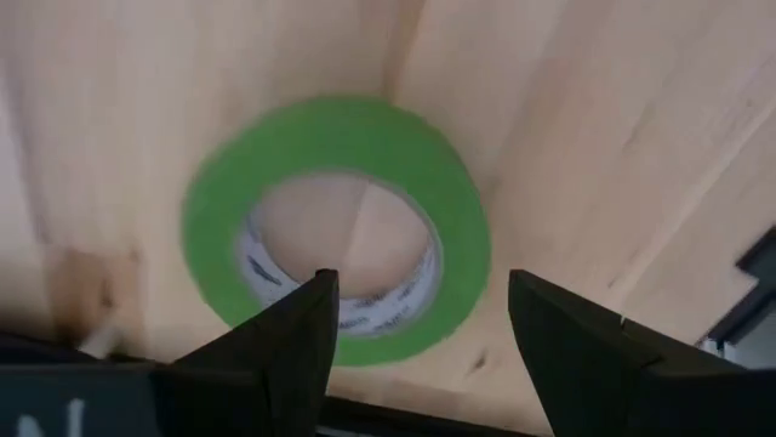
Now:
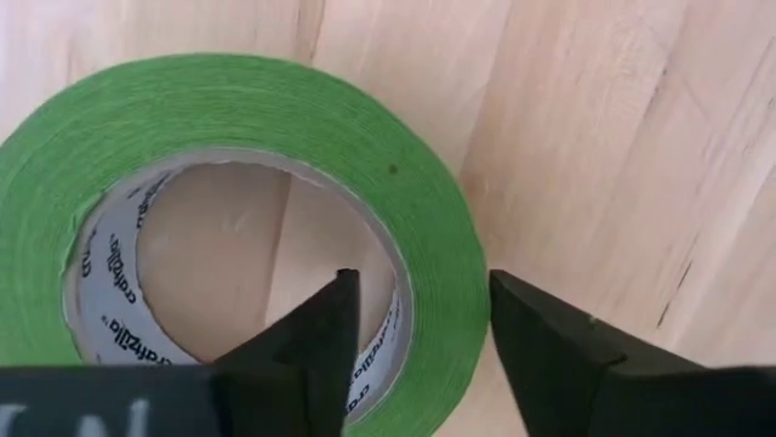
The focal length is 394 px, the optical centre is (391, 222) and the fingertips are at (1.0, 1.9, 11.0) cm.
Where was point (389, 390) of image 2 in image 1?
[422, 312]
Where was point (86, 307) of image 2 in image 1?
[241, 249]
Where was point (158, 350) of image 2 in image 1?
[274, 275]
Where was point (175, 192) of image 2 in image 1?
[290, 186]
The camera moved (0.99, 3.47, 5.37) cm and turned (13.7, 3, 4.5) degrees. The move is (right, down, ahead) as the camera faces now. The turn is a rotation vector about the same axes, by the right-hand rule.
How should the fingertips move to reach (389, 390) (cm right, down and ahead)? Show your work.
Same point in image 1: (422, 312)
Lens distortion: small
With the camera's turn undone = (422, 312) rotated by (-13.7, -3, -4.5) degrees = (415, 416)
Parallax in x = 415 − 389 = 26 px
Pixels from centre = 415 − 391 = 24 px
Depth = (focal length × move right − pixels from centre × move ahead) / parallax = (394 × 0.99 − 24 × 5.37) / 26 = (390.06 − 128.88) / 26 = 261.18 / 26 = 10.0 cm
Right of the camera = (x − centre x) × depth / focal length = (389 − 391) × 10.0 / 394 = -0.1 cm
Down from the camera = (y − centre y) × depth / focal length = (390 − 222) × 10.0 / 394 = 4.3 cm
Offset = (right, down, depth) − fingertips = (-0.1, 4.3, 10.0) − (1.0, 1.9, 11.0) = (-1.1, 2.4, -1.0) cm
Between the fingers? no
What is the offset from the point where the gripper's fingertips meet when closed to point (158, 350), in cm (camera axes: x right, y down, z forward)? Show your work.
Same point in image 1: (274, 275)
Lens distortion: small
With the camera's turn undone = (274, 275) rotated by (-13.7, -3, -4.5) degrees = (251, 389)
Parallax in x = 251 − 158 = 93 px
Pixels from centre = 251 − 391 = -140 px
Depth = (focal length × move right − pixels from centre × move ahead) / parallax = (394 × 0.99 − (-140) × 5.37) / 93 = (390.06 − (-751.8)) / 93 = 1141.86 / 93 = 12.3 cm
Right of the camera = (x − centre x) × depth / focal length = (158 − 391) × 12.3 / 394 = -7.3 cm
Down from the camera = (y − centre y) × depth / focal length = (350 − 222) × 12.3 / 394 = 4.0 cm
Offset = (right, down, depth) − fingertips = (-7.3, 4.0, 12.3) − (1.0, 1.9, 11.0) = (-8.3, 2.1, 1.3) cm
Between the fingers? no
